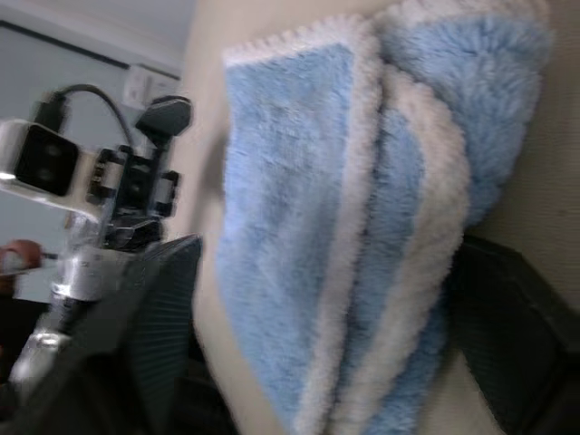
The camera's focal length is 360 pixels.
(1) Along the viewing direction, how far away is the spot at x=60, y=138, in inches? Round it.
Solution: 9
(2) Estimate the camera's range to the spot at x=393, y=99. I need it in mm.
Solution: 83
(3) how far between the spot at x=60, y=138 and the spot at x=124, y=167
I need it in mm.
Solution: 44
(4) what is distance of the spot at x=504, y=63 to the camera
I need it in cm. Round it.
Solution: 7
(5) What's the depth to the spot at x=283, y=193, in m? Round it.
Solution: 0.12
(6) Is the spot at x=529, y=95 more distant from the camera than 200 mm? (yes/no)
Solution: No.
